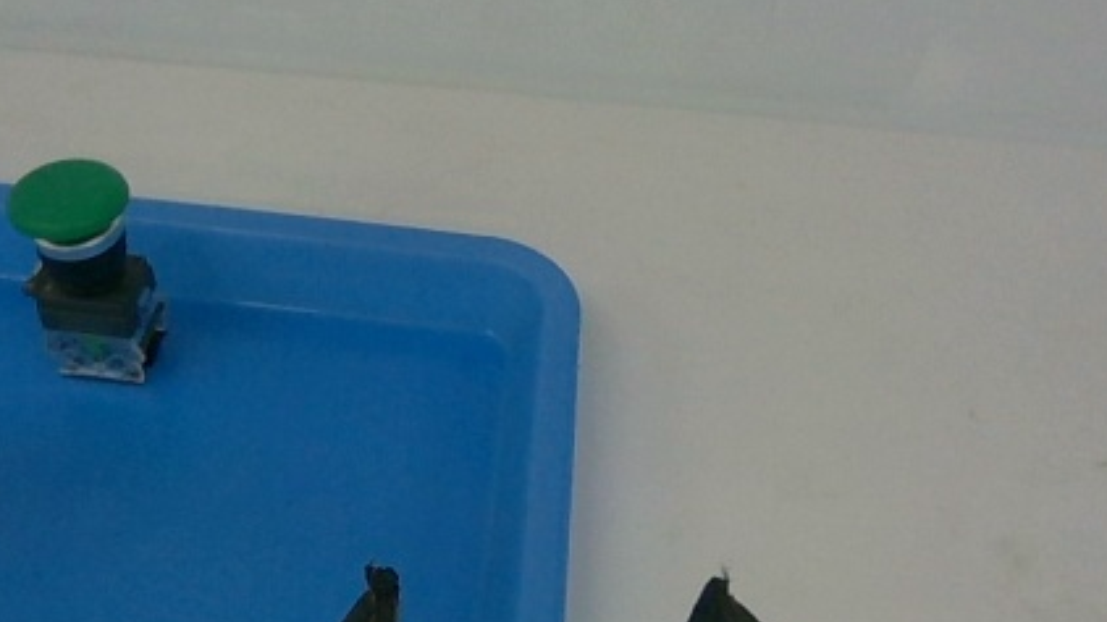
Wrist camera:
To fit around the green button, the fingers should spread 3.7 cm.
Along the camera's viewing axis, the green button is 33.4 cm out.
